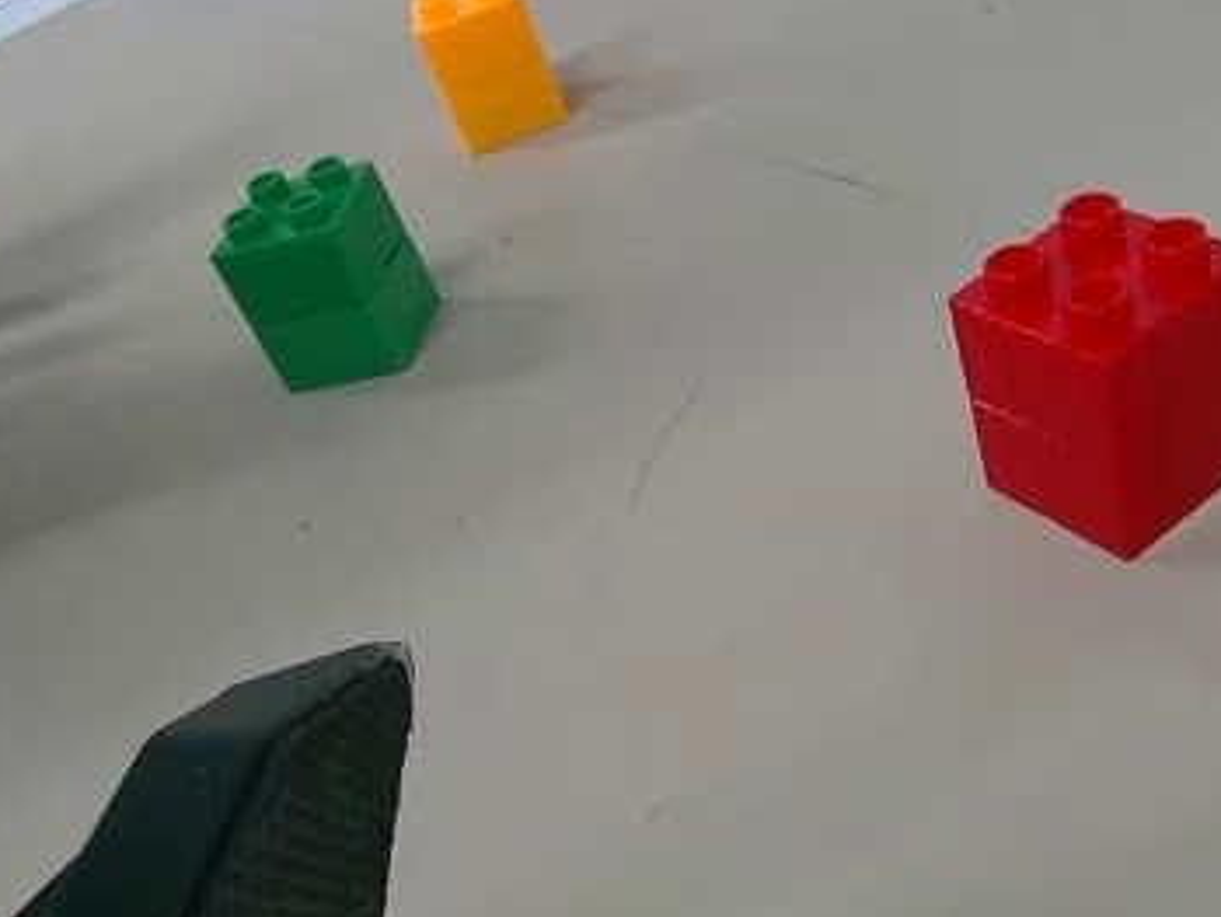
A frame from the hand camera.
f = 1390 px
Q1. How long is it, the green cube at (x=312, y=238), in cm? A rough figure will do. Write numbers in words.
A1. four centimetres

Q2. Depth-wise, which is further back, the green cube at (x=312, y=238) or the red cube at (x=1104, y=332)?
A2. the green cube

Q3. For my lab report, what is the width of the green cube at (x=312, y=238), in cm? A rough figure will do. Write numbers in words.
A3. three centimetres

